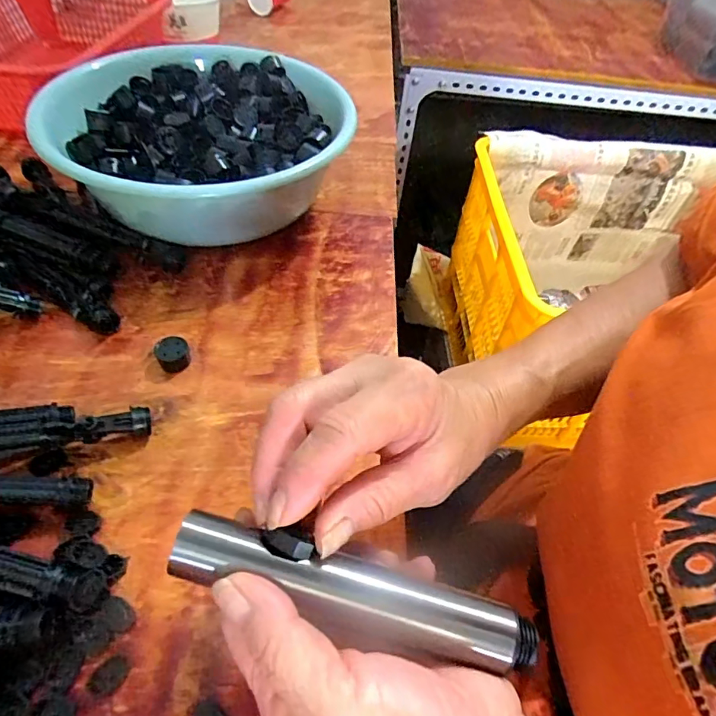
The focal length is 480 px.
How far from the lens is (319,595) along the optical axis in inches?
7.52

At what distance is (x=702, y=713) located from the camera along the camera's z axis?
0.14 metres

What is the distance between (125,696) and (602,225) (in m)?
0.97

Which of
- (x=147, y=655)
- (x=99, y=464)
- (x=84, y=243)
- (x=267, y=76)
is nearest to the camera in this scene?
(x=147, y=655)

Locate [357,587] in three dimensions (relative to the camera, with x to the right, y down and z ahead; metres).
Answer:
(0.000, 0.093, 0.194)

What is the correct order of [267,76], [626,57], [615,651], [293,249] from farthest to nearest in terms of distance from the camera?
[626,57]
[267,76]
[293,249]
[615,651]

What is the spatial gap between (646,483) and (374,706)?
0.414 feet

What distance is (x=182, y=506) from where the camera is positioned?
1.047ft

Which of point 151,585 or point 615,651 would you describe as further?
point 151,585

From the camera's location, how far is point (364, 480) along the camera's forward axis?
204mm

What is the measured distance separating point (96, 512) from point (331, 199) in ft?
1.31

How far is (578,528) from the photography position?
0.22 m

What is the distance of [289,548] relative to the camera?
189mm

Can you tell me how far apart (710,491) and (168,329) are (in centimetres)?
39.1

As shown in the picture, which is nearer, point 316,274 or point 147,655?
point 147,655

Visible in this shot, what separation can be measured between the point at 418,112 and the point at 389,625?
0.94 metres

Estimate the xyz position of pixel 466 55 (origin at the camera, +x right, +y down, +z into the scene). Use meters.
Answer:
(0.196, -0.547, 0.866)

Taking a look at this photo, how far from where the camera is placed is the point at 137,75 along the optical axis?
52.1cm

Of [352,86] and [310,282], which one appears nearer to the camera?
[310,282]

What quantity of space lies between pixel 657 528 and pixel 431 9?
1.15 meters

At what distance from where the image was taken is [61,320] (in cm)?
40.9

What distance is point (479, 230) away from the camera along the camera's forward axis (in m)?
0.78

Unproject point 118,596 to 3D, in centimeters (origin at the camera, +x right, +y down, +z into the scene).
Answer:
(-14.1, 14.0, 28.2)
